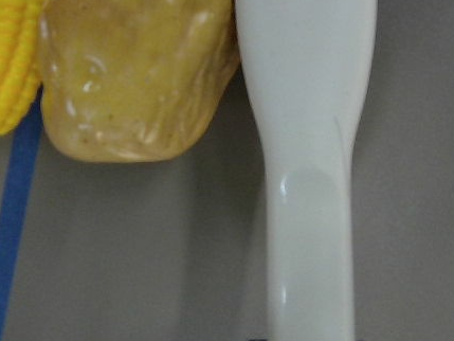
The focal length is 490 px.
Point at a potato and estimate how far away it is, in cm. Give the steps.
Position in the image: (140, 59)
Edge pixels: (43, 16), (232, 4)
Span in the image = √((232 - 43)² + (16 - 4)²) = 189 px
Physical span ≈ 5.3 cm
Depth = focal length × physical span / span in the image = 490 × 5.3 / 189 = 13.7 cm
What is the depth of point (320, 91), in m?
0.122
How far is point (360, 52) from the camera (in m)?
0.125
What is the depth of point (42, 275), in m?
0.198
